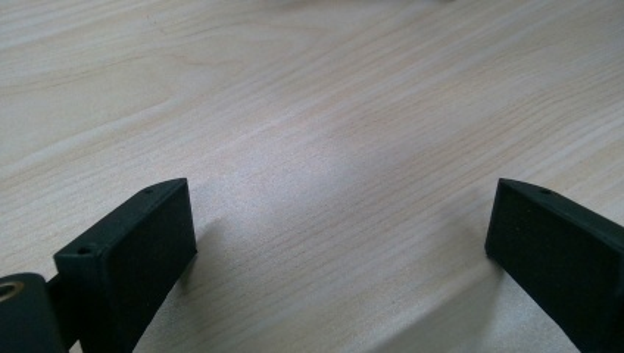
Comparing the spot at pixel (233, 241) with the spot at pixel (64, 99), the object at greater depth is the spot at pixel (64, 99).
Relative to the camera, the spot at pixel (481, 259) sits at a depth of 13.3 cm.
The spot at pixel (172, 81) and the spot at pixel (103, 324) differ in depth, and the closer of them is the spot at pixel (103, 324).
Weighing the spot at pixel (192, 13) against the spot at pixel (293, 147) for camera distance, the nearer is the spot at pixel (293, 147).
The vector from the spot at pixel (192, 13) to the spot at pixel (293, 147) has a length of 11.3 cm.
